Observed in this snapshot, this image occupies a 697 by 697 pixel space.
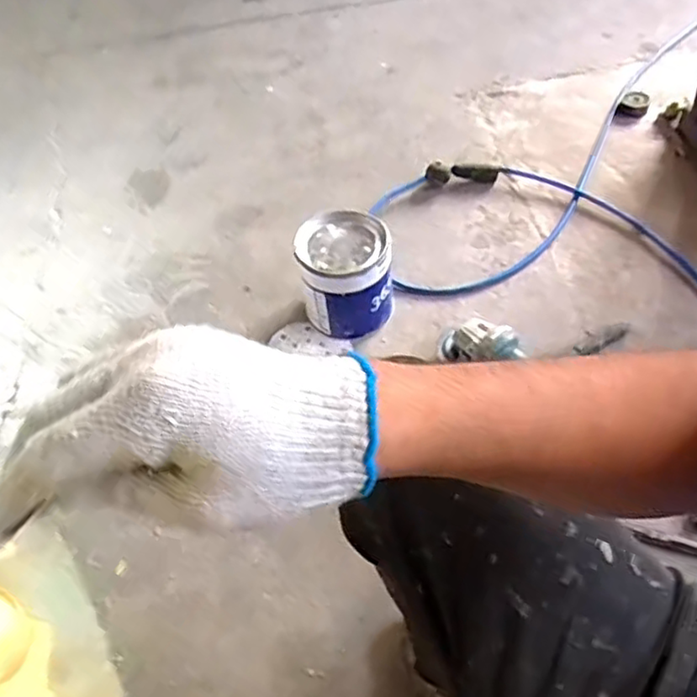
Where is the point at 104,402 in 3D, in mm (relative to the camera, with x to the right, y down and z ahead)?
(-84, 19, 231)

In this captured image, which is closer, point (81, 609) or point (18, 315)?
point (81, 609)

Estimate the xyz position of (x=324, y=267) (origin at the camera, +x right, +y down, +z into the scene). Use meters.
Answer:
(-0.038, -0.124, 1.038)

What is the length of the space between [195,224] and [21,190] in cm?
48.8

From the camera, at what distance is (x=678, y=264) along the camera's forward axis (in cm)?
117.5

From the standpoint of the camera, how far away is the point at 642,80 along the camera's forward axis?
1.583 meters

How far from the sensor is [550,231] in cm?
125.0

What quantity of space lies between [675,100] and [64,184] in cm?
140.3

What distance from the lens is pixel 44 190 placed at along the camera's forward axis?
154.1 centimetres

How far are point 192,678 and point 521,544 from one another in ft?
1.763

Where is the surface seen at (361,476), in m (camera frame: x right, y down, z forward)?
(0.005, 0.048, 0.254)

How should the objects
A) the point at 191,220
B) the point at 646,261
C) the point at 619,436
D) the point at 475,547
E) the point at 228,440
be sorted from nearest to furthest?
the point at 228,440 < the point at 619,436 < the point at 475,547 < the point at 646,261 < the point at 191,220

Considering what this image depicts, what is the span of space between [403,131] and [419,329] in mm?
594

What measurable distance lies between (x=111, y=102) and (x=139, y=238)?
648 millimetres

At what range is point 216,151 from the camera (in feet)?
4.935

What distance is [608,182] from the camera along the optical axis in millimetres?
1318

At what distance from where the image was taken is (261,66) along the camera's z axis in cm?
183.2

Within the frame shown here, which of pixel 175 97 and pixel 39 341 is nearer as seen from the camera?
pixel 39 341

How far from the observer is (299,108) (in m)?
1.661

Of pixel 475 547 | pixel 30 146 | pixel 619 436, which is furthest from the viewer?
pixel 30 146

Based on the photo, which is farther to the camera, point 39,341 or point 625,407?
point 39,341

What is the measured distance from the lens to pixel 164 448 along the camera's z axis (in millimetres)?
230

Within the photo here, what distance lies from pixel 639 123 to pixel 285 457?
1.537 metres
